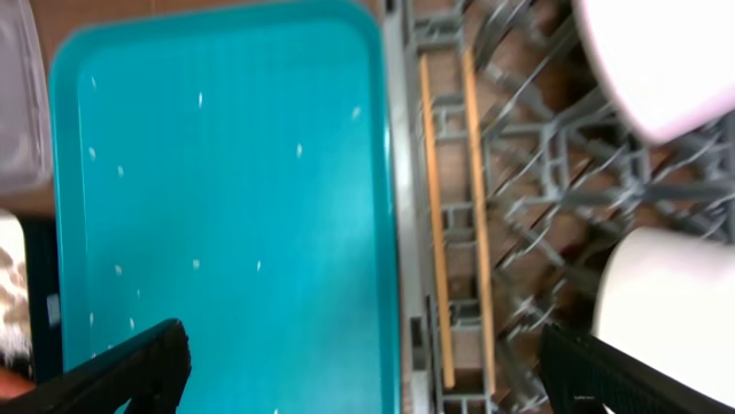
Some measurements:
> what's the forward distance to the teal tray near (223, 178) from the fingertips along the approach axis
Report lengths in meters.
0.225 meters
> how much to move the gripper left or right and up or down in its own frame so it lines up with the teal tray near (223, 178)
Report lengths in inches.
left 4.8 inches, then down 1.6 inches
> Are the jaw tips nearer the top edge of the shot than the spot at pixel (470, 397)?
yes
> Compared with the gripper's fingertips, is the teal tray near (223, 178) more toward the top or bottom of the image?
top
